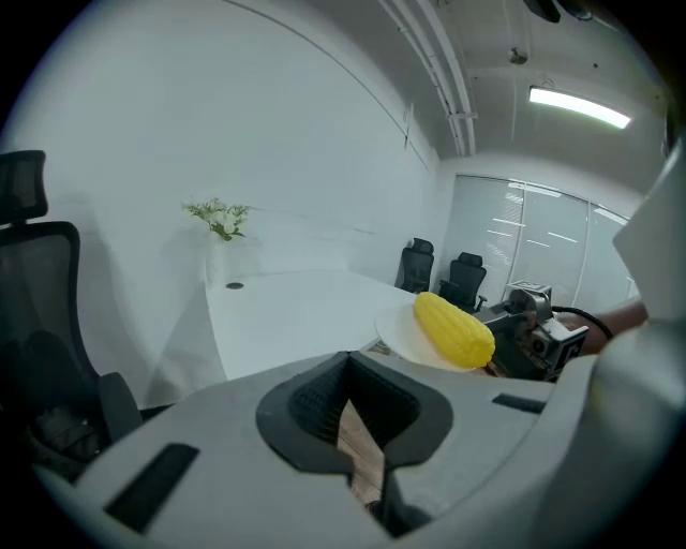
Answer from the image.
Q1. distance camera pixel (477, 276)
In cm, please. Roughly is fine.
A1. Roughly 192 cm from the viewpoint.

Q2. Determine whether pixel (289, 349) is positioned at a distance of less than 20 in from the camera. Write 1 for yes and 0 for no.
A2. 1

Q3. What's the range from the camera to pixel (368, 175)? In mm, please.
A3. Pixel (368, 175) sits about 1148 mm away.

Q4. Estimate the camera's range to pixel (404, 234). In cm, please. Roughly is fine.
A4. Roughly 185 cm from the viewpoint.

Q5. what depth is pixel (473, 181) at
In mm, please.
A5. 1986 mm, roughly.

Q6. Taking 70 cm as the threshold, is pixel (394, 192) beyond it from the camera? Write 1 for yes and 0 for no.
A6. 1

